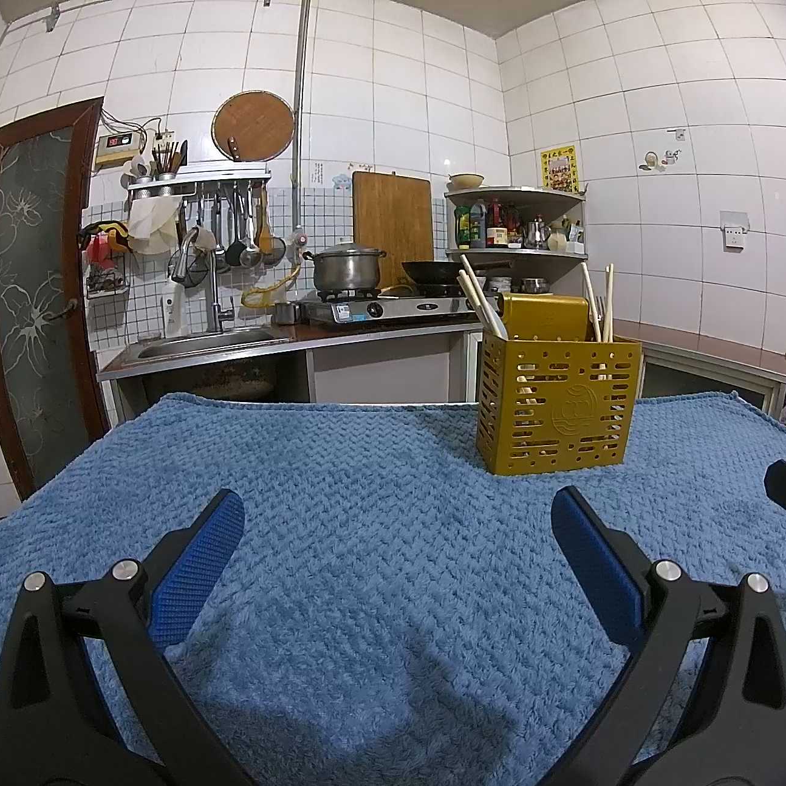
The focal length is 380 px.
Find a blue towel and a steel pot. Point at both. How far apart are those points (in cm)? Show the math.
Blue towel: at (400, 626), depth ≈ 17.9 cm
Steel pot: at (342, 267), depth ≈ 123.7 cm
Difference across the image ≈ 57.4 cm
Depth difference = 123.7 - 17.9 = 105.8 cm
Total distance = √(difference across the image² + depth difference²) = √(57.4² + 105.8²) = 120.4 cm
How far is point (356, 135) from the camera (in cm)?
148.4
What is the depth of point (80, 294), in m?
1.06
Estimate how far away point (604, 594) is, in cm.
6.7
